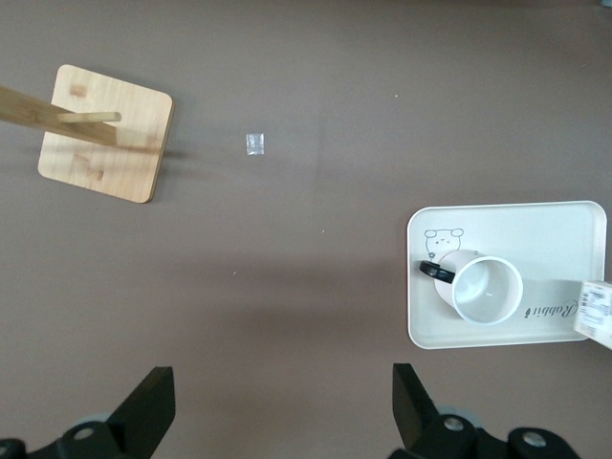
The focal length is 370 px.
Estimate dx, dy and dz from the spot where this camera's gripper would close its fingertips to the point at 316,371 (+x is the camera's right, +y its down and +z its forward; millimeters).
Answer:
(23, 152, 410)

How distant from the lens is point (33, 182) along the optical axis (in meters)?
0.532

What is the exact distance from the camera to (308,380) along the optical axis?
0.575m

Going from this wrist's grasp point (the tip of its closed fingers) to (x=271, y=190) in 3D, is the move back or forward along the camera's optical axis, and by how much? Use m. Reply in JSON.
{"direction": "forward", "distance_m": 0.380}

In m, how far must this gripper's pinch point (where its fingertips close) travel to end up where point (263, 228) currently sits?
0.396

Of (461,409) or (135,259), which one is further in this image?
(461,409)

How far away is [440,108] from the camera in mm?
540

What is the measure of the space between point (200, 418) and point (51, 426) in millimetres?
229

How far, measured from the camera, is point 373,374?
0.578 m

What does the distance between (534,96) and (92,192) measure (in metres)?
0.664

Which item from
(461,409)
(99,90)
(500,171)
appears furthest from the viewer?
(461,409)

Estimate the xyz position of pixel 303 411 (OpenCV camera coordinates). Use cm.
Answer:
(-0.9, 28.0, 58.0)

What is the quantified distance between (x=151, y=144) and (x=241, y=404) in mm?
414

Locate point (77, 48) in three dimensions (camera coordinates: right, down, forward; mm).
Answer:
(-324, -260, 515)

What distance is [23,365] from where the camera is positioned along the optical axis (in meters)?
0.558

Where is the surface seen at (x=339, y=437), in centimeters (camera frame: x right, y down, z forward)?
(4.9, 32.5, 58.7)

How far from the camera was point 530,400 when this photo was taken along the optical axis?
59.1cm

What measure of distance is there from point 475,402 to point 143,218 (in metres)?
0.588

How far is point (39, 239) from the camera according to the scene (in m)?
0.540

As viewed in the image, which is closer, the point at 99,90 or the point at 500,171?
the point at 99,90

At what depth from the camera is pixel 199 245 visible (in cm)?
54.9

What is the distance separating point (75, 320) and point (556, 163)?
2.503ft

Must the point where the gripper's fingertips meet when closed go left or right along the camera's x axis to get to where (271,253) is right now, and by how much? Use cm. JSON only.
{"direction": "left", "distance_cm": 4.6}

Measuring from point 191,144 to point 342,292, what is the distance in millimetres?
311

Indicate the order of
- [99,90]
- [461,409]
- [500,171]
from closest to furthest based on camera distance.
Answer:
1. [99,90]
2. [500,171]
3. [461,409]

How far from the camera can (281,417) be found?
580mm

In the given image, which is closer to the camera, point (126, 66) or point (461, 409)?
point (126, 66)
